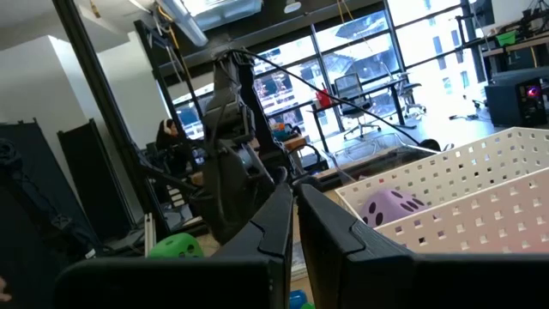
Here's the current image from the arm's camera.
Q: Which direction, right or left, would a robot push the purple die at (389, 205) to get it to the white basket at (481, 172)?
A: right
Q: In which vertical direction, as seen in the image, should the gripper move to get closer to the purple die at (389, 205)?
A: down
